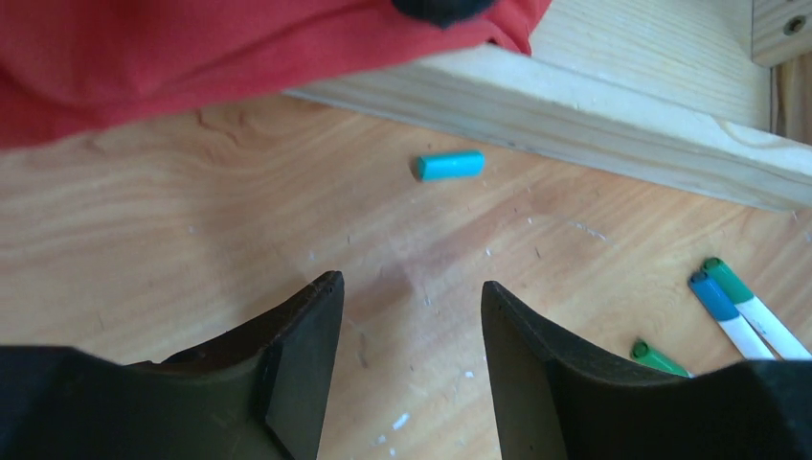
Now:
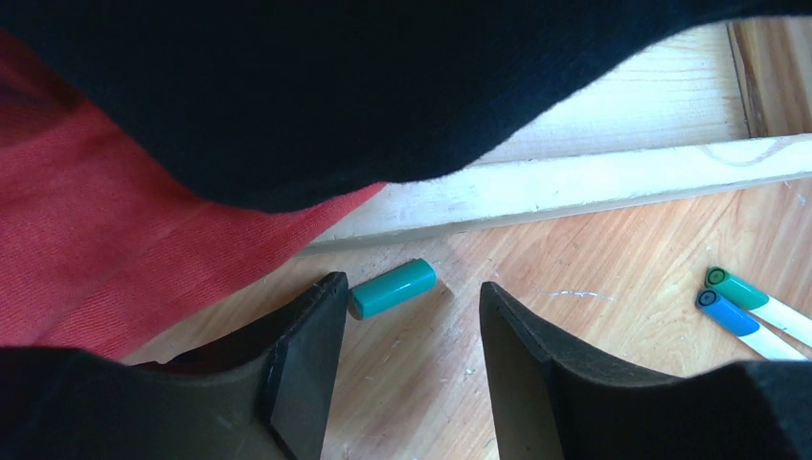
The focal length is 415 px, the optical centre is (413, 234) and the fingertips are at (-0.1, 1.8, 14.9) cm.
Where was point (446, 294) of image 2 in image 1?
[485, 188]
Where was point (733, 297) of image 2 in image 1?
[723, 283]
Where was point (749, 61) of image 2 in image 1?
[783, 101]
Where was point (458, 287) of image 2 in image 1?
[495, 188]
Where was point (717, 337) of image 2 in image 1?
[700, 316]
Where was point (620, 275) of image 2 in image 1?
[628, 232]
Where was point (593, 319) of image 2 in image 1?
[597, 256]
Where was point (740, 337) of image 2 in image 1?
[720, 322]
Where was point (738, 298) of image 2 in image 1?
[727, 286]
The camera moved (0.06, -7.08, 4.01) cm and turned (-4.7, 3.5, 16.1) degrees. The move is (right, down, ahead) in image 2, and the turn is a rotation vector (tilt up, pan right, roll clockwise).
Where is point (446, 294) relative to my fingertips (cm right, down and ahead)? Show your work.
In image 1: (485, 188)
Lens distortion: small
Without the rotation = (485, 188) rotated by (4.7, -3.5, -16.1) degrees = (440, 139)
Disparity in y = 139 - 294 = -155 px
Pixels from centre = 139 - 234 = -95 px
Depth = (focal length · move down - pixels from centre · move ahead) / disparity = (415 · (-7.08) - (-95) · 4.01) / (-155) = (-2938.2 - (-380.95)) / (-155) = -2557.25 / (-155) = 16.5 cm
Right of the camera = (x - centre x) · depth / focal length = (446 - 413) · 16.5 / 415 = 1.3 cm
Down from the camera = (y - centre y) · depth / focal length = (294 - 234) · 16.5 / 415 = 2.4 cm
Offset = (right, down, depth) - fingertips = (1.3, 2.4, 16.5) - (-0.1, 1.8, 14.9) = (1.4, 0.6, 1.6) cm
Is that point where the fingertips would close? maybe
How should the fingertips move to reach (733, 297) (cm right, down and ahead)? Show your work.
In image 1: (723, 283)
Lens distortion: small
Without the rotation = (723, 283) rotated by (4.7, -3.5, -16.1) degrees = (683, 167)
Disparity in y = 167 - 297 = -130 px
Pixels from centre = 167 - 234 = -67 px
Depth = (focal length · move down - pixels from centre · move ahead) / disparity = (415 · (-7.08) - (-67) · 4.01) / (-130) = (-2938.2 - (-268.67)) / (-130) = -2669.53 / (-130) = 20.5 cm
Right of the camera ≈ 16.1 cm
Down from the camera ≈ 3.2 cm
Offset = (right, down, depth) - fingertips = (16.1, 3.2, 20.5) - (-0.1, 1.8, 14.9) = (16.2, 1.4, 5.6) cm
Is that point where the fingertips would close? no
